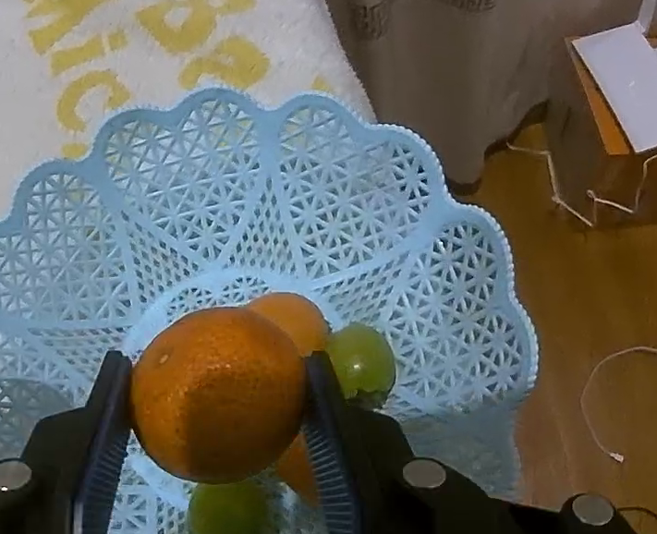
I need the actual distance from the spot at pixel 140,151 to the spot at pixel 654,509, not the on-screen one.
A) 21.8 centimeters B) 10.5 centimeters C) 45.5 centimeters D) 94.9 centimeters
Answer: D)
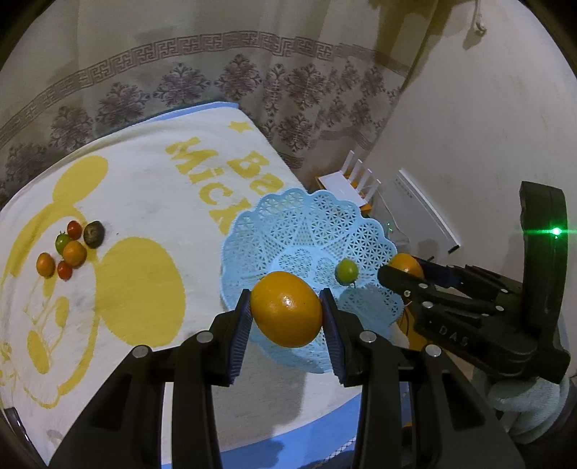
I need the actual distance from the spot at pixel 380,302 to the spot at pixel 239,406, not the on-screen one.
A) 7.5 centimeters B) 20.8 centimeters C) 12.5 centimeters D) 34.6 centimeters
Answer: B)
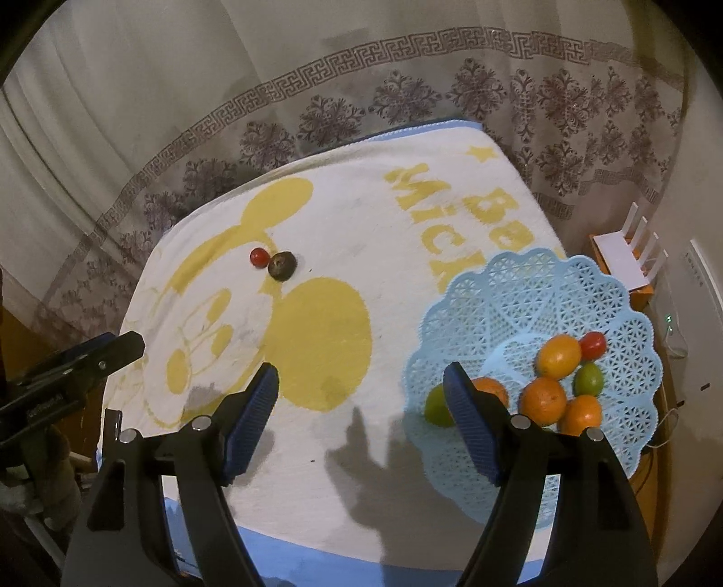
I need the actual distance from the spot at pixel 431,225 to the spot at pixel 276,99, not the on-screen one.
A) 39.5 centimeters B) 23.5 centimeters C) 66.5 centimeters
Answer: A)
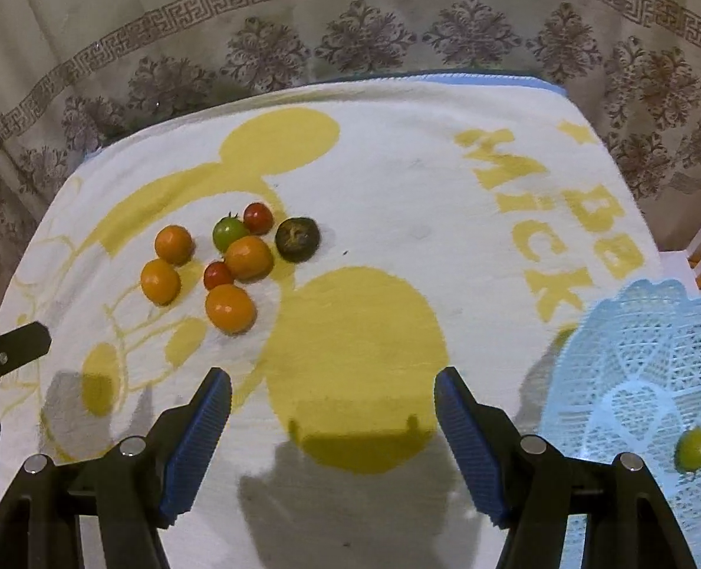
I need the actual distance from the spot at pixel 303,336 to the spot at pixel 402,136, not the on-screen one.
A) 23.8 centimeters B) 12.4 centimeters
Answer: A)
